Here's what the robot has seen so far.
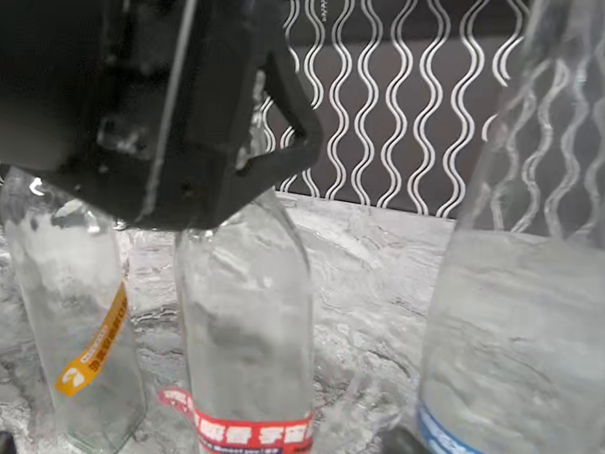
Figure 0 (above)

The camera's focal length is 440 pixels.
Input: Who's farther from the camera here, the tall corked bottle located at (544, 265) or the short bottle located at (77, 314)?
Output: The short bottle.
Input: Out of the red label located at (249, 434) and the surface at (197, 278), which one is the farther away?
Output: The red label located at (249, 434).
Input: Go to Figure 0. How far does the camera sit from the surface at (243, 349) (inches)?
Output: 6.8 inches.
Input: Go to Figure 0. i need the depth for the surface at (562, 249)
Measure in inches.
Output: 7.6 inches.
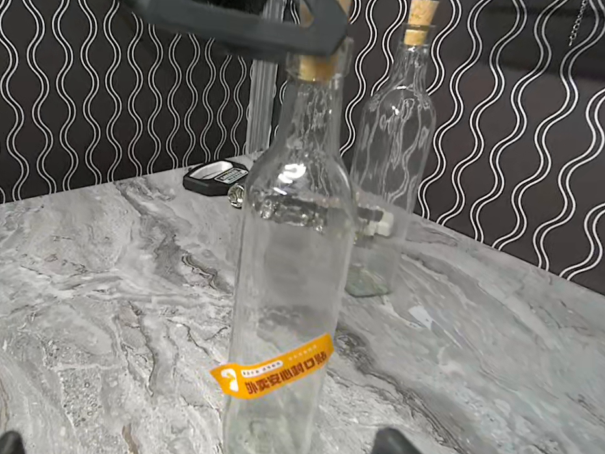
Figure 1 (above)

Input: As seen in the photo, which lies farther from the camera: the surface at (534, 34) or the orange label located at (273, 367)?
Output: The surface at (534, 34).
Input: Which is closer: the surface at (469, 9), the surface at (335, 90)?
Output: The surface at (335, 90).
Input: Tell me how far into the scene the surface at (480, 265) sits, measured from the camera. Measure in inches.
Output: 24.4 inches.
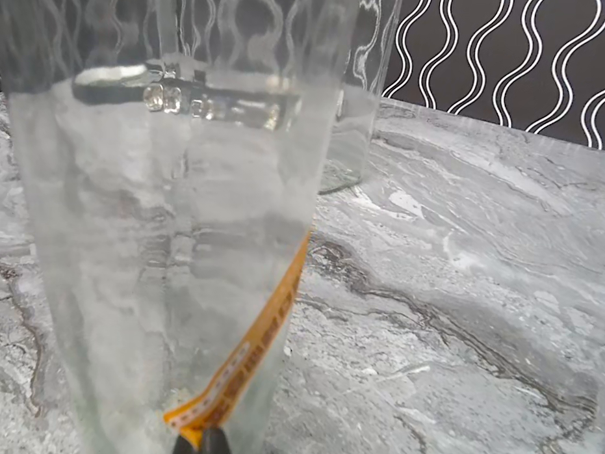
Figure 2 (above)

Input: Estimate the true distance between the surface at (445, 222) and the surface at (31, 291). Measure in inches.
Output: 11.4 inches.
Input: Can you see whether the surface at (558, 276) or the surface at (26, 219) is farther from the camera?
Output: The surface at (558, 276).
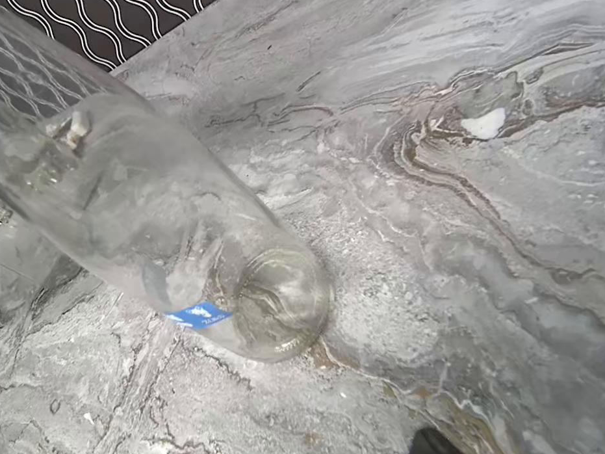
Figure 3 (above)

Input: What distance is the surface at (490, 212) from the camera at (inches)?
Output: 9.9 inches.
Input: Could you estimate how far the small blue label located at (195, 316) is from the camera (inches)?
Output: 7.8 inches.
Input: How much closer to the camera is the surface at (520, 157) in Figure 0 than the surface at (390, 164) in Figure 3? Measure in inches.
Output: 3.8 inches.
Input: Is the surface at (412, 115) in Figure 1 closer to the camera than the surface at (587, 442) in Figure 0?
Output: No.
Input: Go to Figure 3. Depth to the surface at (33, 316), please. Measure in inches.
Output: 16.7 inches.
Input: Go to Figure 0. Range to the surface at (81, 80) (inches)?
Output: 3.4 inches.
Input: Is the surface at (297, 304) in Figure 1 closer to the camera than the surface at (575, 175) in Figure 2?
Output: Yes.
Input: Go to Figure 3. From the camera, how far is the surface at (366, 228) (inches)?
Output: 11.1 inches.
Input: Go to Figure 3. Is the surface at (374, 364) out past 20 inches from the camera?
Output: No.
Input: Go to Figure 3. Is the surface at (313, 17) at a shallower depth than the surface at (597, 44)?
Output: No.
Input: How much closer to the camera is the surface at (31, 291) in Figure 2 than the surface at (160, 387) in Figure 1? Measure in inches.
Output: 4.5 inches.
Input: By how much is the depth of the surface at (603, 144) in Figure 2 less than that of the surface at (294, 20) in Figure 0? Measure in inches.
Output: 5.3 inches.
